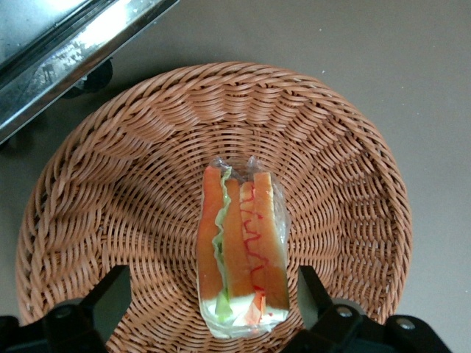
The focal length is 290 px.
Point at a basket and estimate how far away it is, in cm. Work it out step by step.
Pixel: (110, 198)
Edge pixels: (26, 207), (408, 207)
Size in pixels = 408 - 26 = 382 px
True size ~ 27.7 cm
Depth = focal length * true size / size in pixels = 290 * 27.7 / 382 = 21.0 cm
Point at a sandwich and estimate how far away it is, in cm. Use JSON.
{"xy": [243, 250], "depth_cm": 15.4}
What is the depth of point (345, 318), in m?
0.101
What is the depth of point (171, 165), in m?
0.230
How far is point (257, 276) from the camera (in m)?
0.143
